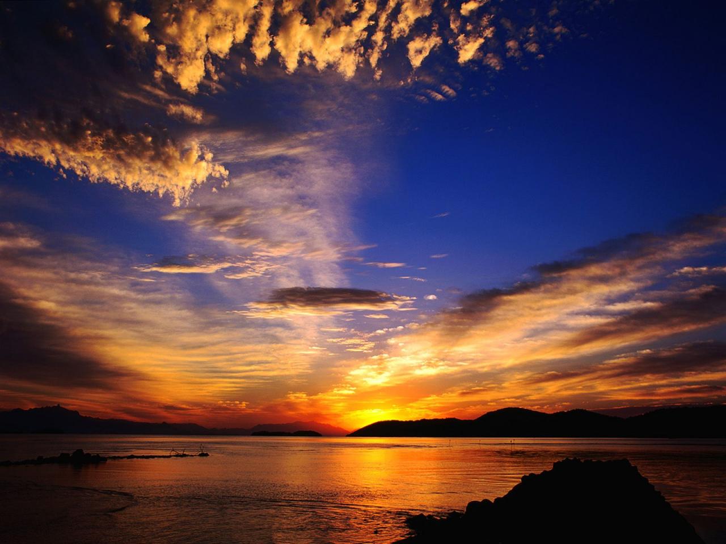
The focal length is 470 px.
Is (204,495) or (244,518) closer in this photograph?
(244,518)

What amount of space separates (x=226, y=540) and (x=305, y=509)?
1221 cm

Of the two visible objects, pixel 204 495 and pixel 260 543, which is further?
pixel 204 495

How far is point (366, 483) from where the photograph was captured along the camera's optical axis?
58469mm

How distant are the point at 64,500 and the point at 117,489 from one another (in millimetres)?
8477

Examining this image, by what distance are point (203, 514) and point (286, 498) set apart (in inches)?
420

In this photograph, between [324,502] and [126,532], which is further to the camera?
[324,502]

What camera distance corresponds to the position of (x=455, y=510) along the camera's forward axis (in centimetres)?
3612

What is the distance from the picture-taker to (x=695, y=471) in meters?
68.0

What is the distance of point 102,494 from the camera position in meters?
45.9

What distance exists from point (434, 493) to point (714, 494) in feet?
86.0

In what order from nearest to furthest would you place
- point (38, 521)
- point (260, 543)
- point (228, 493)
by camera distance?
point (260, 543) < point (38, 521) < point (228, 493)

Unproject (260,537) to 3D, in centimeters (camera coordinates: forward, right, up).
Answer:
(2822, -624, -1610)

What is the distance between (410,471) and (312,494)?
103 feet

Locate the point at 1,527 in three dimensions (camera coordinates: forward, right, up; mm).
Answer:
(30578, -23696, -16808)

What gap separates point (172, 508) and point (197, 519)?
5.82 metres

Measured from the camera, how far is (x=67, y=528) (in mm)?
30562

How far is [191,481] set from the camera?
58656mm

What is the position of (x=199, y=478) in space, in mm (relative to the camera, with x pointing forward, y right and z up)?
(63094, -22084, -27999)

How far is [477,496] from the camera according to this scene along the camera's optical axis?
4384cm

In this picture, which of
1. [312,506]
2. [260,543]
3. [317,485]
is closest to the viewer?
[260,543]

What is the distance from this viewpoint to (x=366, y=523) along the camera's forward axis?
32.1m

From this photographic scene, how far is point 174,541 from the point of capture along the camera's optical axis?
27.2 metres
